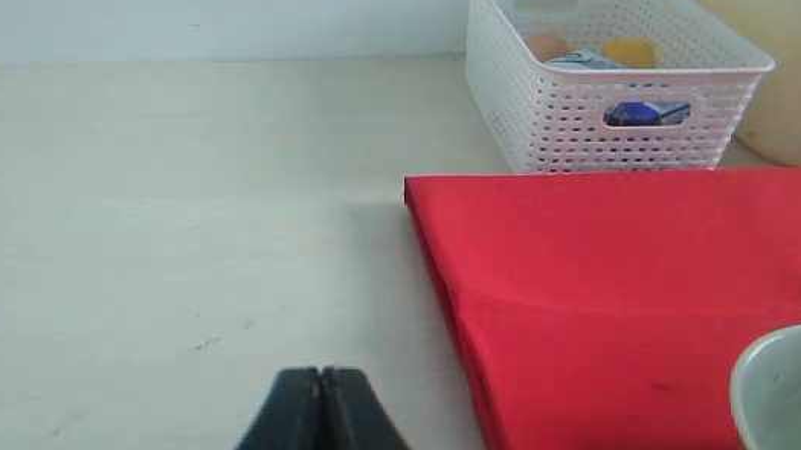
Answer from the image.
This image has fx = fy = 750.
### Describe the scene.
A dark gripper points over a pale, lightly marked tabletop. On the right, a red cloth lies flat with a pale round container near its lower edge. Behind it sits a white plastic basket holding a few items, next to a large cream-coloured object.

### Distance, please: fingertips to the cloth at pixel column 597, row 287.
The separation between the fingertips and the cloth at pixel column 597, row 287 measures 31.5 centimetres.

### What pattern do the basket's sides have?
Rows of small holes

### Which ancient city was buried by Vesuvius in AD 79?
Pompeii

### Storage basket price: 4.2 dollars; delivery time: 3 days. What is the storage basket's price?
The storage basket costs 4.2 dollars.

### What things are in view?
There is a white basket with some items in it, a folded red cloth, a pale cup or bowl, part of a cream-coloured object, and a dark gripper on a light surface.

